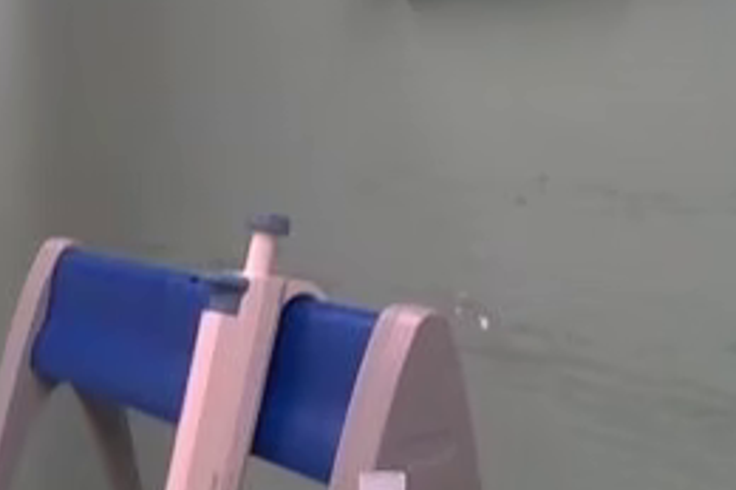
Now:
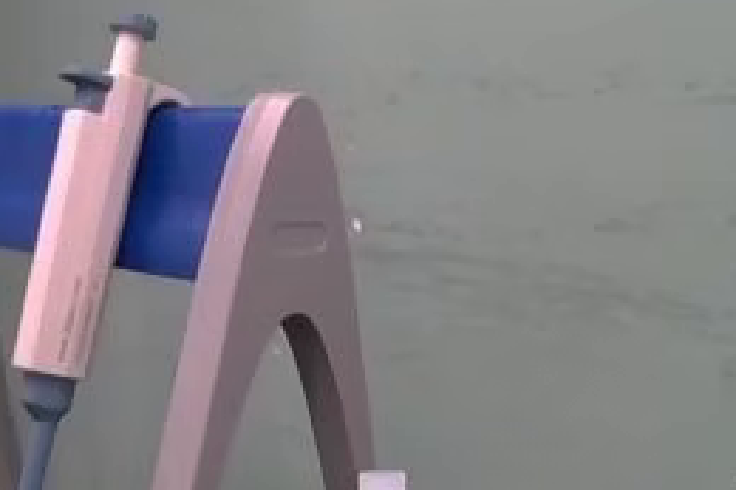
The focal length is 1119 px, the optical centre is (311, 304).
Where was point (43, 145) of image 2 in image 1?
[183, 324]
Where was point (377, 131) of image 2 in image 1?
[505, 233]
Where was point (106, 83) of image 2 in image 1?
[241, 286]
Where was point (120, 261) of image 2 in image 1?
[255, 450]
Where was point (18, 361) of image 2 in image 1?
out of view
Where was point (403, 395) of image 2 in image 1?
out of view
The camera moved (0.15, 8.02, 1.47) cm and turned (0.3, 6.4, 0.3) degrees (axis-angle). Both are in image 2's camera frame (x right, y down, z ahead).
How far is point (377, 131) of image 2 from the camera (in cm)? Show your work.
In image 1: (505, 233)
Lens distortion: small
Without the rotation = (505, 233) rotated by (-0.3, -6.4, -0.3) degrees = (378, 239)
Disparity in y = 239 - 131 = 108 px
Pixels from centre = 239 - 304 = -65 px
Depth = (focal length · move down - pixels from centre · move ahead) / disparity = (1119 · 8.02 - (-65) · 1.47) / 108 = (8974.38 - (-95.55)) / 108 = 9069.93 / 108 = 84.0 cm
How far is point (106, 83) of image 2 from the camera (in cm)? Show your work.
In image 1: (241, 286)
Lens distortion: small
Without the rotation = (241, 286) rotated by (-0.3, -6.4, -0.3) degrees = (114, 292)
Disparity in y = 292 - 83 = 209 px
Pixels from centre = 292 - 304 = -12 px
Depth = (focal length · move down - pixels from centre · move ahead) / disparity = (1119 · 8.02 - (-12) · 1.47) / 209 = (8974.38 - (-17.64)) / 209 = 8992.02 / 209 = 43.0 cm
